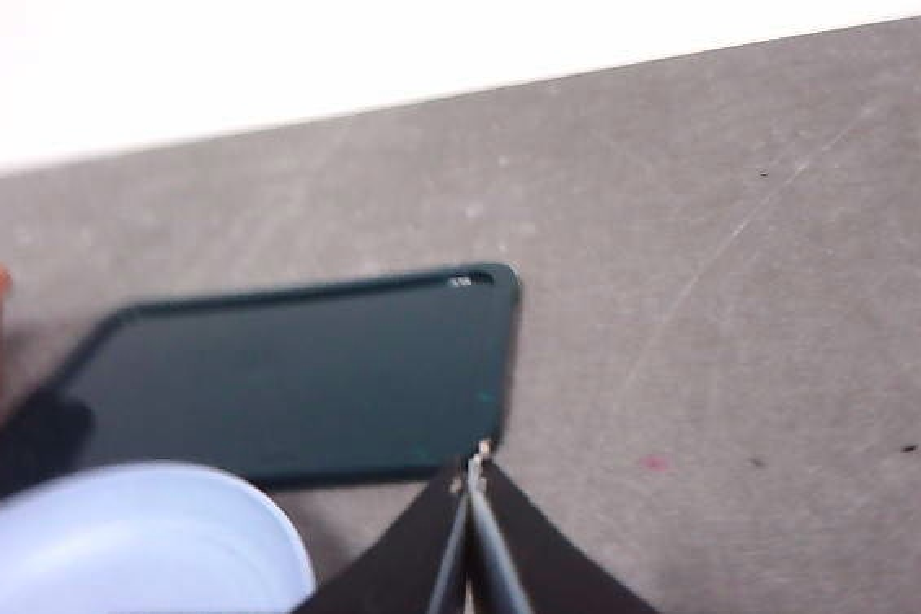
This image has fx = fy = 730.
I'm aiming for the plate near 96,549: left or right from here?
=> Left.
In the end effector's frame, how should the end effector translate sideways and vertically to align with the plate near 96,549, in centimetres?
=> 15.5 centimetres left, 12.2 centimetres down.
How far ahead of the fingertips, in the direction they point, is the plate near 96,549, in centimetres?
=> About 14.9 centimetres.
